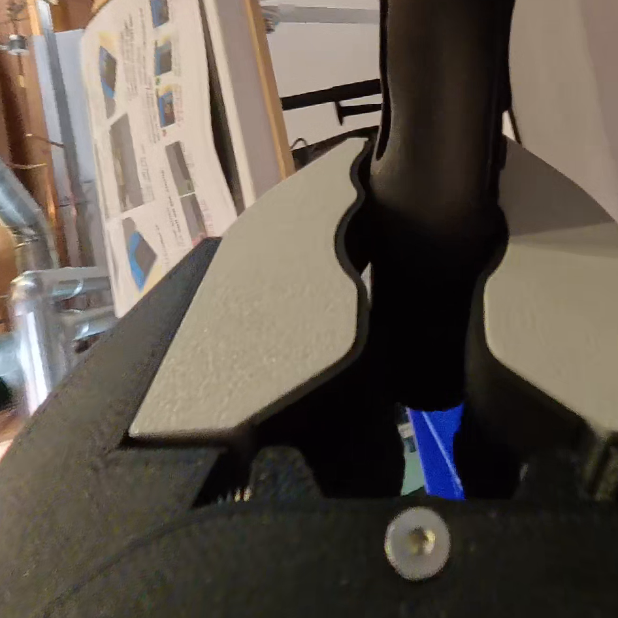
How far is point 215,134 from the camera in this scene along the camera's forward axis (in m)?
0.398

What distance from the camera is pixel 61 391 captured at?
0.259ft

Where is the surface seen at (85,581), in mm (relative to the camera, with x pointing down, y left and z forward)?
(22, 18, 59)

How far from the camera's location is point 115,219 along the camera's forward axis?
54.0 centimetres

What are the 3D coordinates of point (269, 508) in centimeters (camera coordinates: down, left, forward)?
(1.8, 0.3, 6.0)

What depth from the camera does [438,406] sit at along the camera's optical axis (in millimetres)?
103

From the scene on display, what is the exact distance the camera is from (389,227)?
91mm

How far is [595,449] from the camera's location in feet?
0.202

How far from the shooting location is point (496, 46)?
0.070 m

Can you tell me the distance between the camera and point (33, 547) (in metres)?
0.066

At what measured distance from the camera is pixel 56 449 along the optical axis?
0.073 meters
